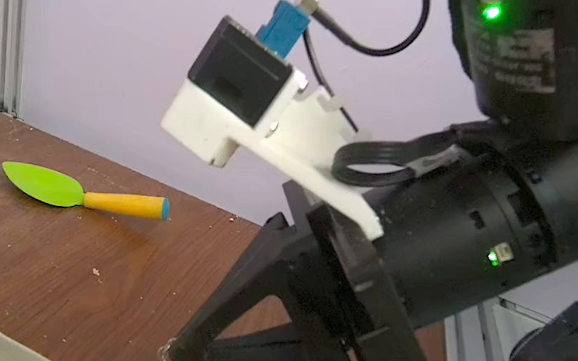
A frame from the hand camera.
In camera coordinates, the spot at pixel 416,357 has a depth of 18 cm.
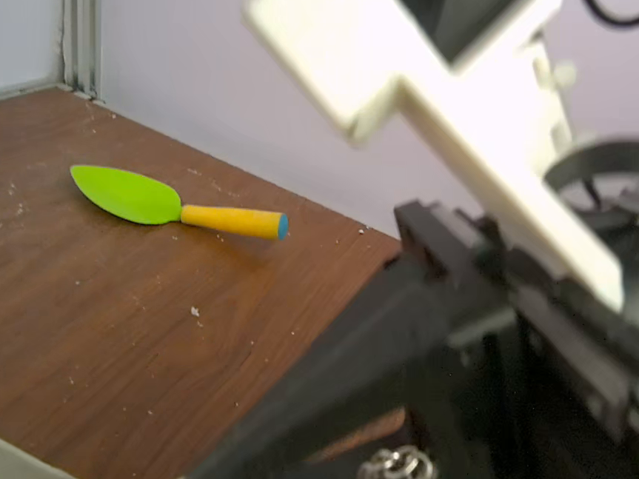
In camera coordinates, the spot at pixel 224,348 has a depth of 41 cm.
